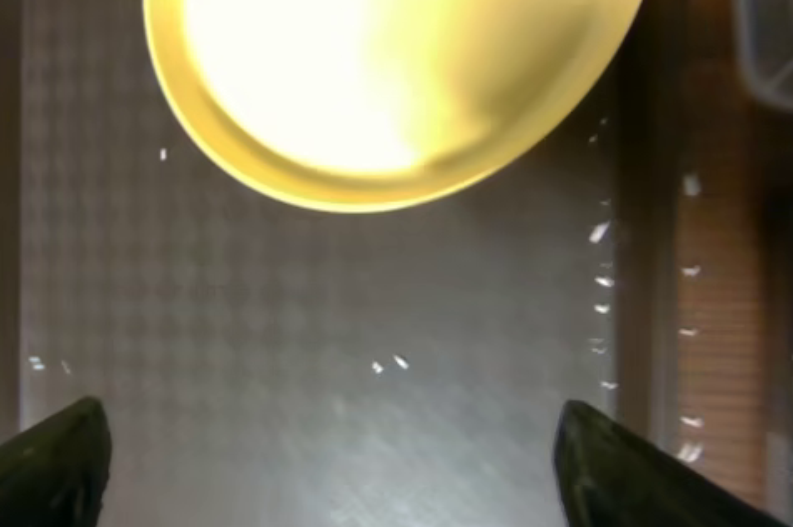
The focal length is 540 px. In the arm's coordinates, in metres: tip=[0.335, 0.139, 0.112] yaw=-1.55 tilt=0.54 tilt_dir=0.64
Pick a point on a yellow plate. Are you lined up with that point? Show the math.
Yellow plate: at (369, 70)
Spot straight below the gripper: (428, 345)
Error right in the image ~ -0.022 m
Error up in the image ~ 0.103 m
Image right, in the arm's axes = (cos(yaw), sin(yaw)) = (cos(-1.55), sin(-1.55)) = (0.021, -1.000)
Image up, in the arm's axes = (-sin(yaw), cos(yaw)) = (1.000, 0.021)
Move = error right * image right + error up * image up = -0.022 * (0.021, -1.000) + 0.103 * (1.000, 0.021) = (0.103, 0.024) m
Goal = tip + move = (0.335, 0.139) + (0.103, 0.024) = (0.438, 0.163) m
Length of the move = sqrt(0.103**2 + 0.024**2) = 0.106 m
Lined up (within 0.02 m)? 0.106 >= 0.02, so no
